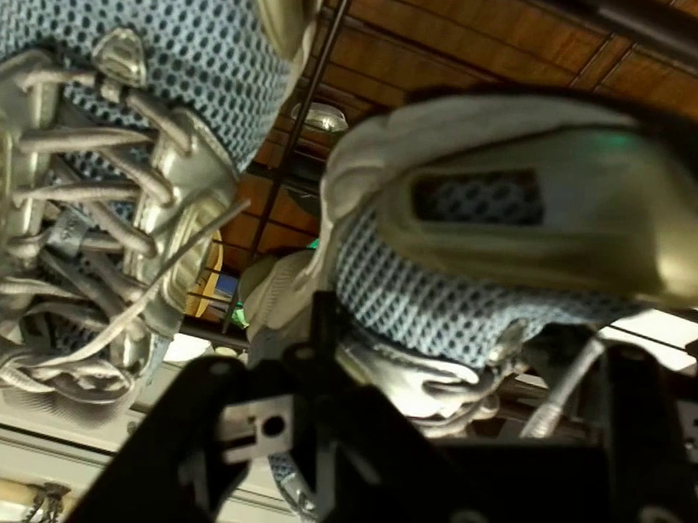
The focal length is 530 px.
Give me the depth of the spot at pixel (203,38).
142 millimetres

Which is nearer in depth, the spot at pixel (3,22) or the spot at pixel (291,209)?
the spot at pixel (3,22)

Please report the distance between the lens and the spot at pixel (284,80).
171 millimetres

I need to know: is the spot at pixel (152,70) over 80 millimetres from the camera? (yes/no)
yes

